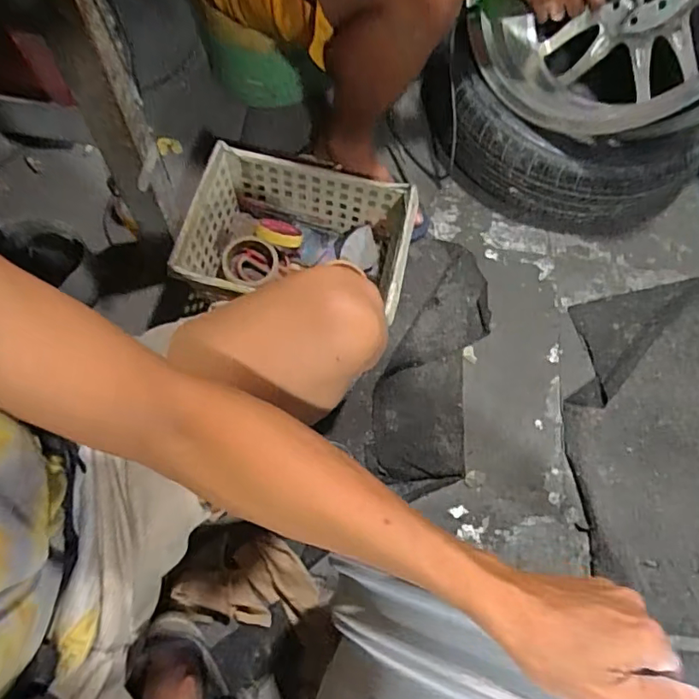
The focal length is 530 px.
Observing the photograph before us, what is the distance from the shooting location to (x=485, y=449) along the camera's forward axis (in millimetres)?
820

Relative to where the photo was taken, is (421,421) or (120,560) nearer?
(120,560)

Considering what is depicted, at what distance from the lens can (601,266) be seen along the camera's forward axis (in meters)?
0.945

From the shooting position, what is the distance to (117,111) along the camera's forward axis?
1.923 ft

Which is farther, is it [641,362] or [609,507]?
[641,362]

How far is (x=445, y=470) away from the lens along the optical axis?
79.6 cm

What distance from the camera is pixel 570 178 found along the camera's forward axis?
86.8 cm

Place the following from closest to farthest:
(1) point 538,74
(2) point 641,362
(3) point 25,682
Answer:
(3) point 25,682 → (2) point 641,362 → (1) point 538,74

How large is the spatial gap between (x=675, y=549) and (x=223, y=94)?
1243mm

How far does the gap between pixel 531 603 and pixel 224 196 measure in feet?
2.469

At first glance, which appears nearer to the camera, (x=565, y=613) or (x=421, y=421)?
(x=565, y=613)

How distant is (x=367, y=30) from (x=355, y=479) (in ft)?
1.789

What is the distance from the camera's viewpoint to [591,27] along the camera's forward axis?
36.31 inches

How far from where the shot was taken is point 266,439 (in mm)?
341

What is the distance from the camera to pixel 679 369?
0.880m

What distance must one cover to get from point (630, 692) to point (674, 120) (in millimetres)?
883

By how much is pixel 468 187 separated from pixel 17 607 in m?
0.913

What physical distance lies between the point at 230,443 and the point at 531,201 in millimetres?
788

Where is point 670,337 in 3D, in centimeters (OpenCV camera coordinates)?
(54.8, -2.0, 90.1)

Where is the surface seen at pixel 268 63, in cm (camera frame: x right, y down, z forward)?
(-14.6, -51.6, 95.2)

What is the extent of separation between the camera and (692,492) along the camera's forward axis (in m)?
0.801

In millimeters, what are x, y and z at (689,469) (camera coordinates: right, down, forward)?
(526, 186, 816)

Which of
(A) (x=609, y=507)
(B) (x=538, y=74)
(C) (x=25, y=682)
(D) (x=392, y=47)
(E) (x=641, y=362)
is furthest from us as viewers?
(B) (x=538, y=74)
